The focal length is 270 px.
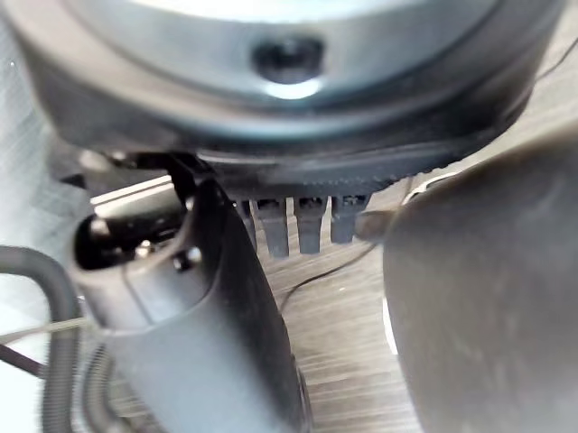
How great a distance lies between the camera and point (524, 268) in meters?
0.084

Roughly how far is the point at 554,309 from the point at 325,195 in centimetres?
7.2

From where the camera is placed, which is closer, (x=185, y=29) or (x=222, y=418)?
(x=185, y=29)

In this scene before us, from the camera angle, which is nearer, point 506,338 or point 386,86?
point 386,86

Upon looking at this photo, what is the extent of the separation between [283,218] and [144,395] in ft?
0.277

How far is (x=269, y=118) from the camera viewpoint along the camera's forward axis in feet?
0.164

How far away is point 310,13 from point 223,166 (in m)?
0.033

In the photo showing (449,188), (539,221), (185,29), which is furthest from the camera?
(449,188)

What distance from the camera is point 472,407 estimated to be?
0.093 metres

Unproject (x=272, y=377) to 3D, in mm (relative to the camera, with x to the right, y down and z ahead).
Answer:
(-4, 42, 76)

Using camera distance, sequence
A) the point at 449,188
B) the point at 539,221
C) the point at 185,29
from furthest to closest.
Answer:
the point at 449,188, the point at 539,221, the point at 185,29

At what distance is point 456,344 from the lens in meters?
0.099

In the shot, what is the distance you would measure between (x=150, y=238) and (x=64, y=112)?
0.027 metres

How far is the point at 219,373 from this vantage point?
6.2 centimetres

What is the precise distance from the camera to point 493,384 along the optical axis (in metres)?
0.087

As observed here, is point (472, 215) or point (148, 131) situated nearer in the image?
point (148, 131)

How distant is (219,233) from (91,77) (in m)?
0.035

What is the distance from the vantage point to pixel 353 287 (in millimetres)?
610

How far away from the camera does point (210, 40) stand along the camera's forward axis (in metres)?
0.040

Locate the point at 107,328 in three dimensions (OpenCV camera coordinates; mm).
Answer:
(-33, 19, 50)

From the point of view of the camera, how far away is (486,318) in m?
0.091

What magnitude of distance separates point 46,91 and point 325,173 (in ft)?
0.185

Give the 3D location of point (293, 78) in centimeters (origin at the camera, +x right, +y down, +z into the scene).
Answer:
(0.1, -2.5, 4.6)
